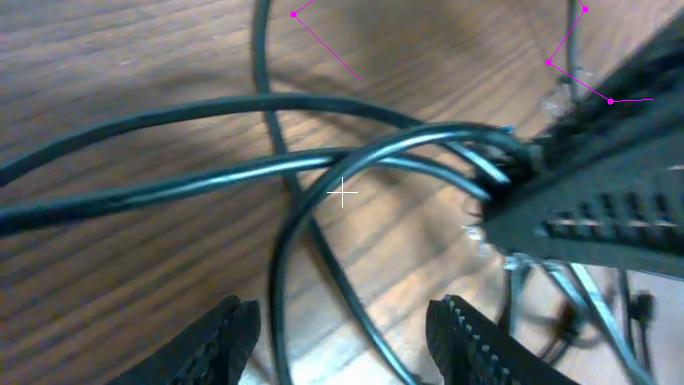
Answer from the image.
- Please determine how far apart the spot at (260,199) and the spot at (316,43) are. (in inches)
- about 3.0 inches
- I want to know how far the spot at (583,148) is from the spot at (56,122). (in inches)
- about 5.8 inches
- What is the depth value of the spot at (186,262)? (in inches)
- about 4.4 inches
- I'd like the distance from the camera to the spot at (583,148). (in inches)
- about 3.3 inches
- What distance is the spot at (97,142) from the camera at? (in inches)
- about 4.2 inches
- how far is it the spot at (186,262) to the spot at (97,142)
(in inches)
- about 1.8 inches
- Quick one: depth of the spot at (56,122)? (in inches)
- about 4.0 inches
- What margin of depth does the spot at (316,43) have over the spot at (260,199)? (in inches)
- about 1.0 inches
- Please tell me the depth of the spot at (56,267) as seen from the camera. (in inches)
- about 3.8 inches
